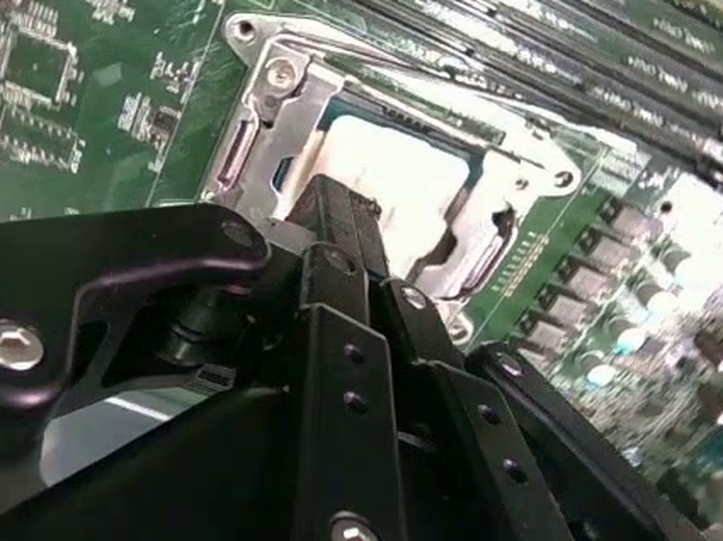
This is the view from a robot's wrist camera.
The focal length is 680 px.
(1) Of the two, the surface at <14, 247> and the surface at <679, 363>, which one is farther back?
Solution: the surface at <679, 363>
(2) Which one is more in the foreground, the surface at <676, 524> or the surface at <460, 72>?
Solution: the surface at <676, 524>
(3) Can you tell how far the surface at <417, 87> is from the camera?
Solution: 173 millimeters
(4) What is the distance between the camera and the surface at <349, 5>?
Solution: 161 millimeters
